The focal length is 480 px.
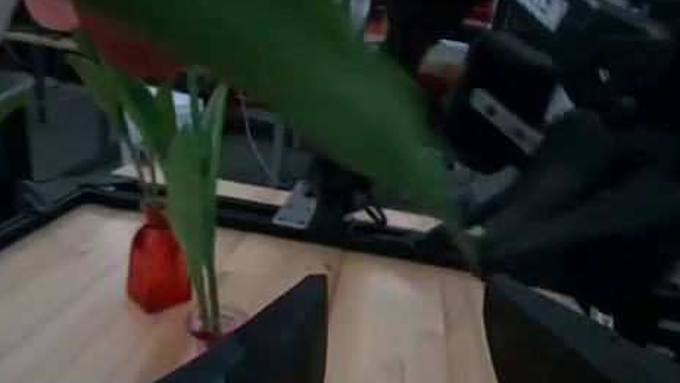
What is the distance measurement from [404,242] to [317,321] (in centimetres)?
61.3

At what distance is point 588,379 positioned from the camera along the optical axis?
0.204 feet

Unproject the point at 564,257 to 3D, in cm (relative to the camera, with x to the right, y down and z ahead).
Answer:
(8.2, 2.4, 16.8)

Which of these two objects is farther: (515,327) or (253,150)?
(253,150)

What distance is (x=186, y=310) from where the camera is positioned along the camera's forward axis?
1.696ft

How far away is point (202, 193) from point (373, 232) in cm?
47.2

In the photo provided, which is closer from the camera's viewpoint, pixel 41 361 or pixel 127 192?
pixel 41 361

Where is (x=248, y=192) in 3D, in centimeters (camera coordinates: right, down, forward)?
(-15.7, 0.2, 83.3)

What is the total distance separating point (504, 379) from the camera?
0.090 m

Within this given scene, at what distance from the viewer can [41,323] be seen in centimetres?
46.7

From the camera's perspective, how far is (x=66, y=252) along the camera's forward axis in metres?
0.594

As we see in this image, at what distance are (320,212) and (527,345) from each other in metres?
0.658

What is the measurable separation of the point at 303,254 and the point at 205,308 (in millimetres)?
399

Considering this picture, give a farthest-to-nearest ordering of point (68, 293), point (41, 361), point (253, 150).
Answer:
point (253, 150)
point (68, 293)
point (41, 361)

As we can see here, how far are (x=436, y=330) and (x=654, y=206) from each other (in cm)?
40.9

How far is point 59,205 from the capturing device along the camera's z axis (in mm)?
678

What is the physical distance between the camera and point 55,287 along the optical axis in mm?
523

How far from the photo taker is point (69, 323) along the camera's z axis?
47.1 centimetres

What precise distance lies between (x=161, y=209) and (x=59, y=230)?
243 millimetres

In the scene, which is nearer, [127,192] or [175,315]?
[175,315]

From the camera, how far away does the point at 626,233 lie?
0.529ft

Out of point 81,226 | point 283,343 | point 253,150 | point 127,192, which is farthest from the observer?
point 253,150

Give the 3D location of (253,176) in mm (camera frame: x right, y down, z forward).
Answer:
(-561, -98, 3187)
